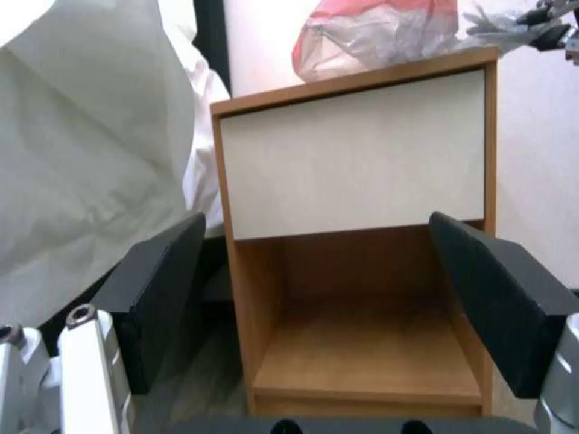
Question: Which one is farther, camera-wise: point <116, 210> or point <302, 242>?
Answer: Farther: point <302, 242>

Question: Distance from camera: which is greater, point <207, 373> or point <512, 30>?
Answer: It's point <207, 373>.

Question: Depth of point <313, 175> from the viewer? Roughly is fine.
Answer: Somewhere near 0.43 m.

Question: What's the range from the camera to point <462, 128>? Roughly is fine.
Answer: Around 0.38 m.

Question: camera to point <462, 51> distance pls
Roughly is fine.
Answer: Its depth is about 0.35 m.

